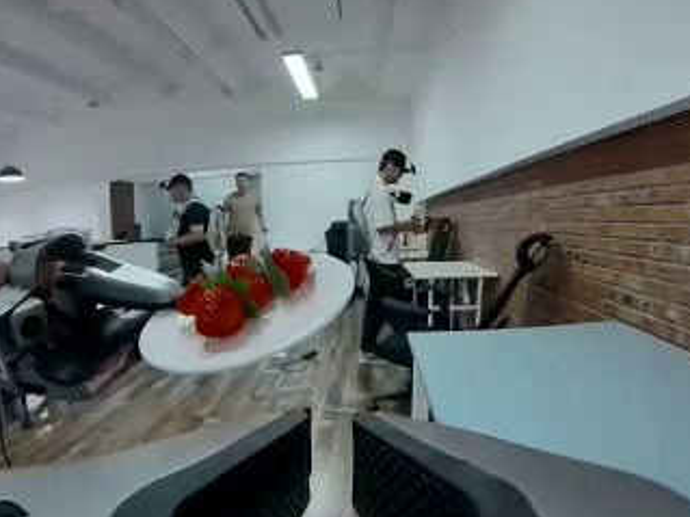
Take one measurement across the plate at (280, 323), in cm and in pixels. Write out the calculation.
Real size ≈ 14.1 cm
Edge pixels: (147, 365), (353, 286)
Size in the image = √((353 - 147)² + (365 - 286)²) = 221 px
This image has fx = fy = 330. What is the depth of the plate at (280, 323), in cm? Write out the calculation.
Depth = focal length · real size / size in the image = 330 · 14.1 / 221 = 21.1 cm
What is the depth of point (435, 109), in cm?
292.3
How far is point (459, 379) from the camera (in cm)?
68.6
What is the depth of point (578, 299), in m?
1.159
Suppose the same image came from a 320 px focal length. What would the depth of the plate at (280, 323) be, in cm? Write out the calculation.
Depth = focal length · real size / size in the image = 320 · 14.1 / 221 = 20.4 cm
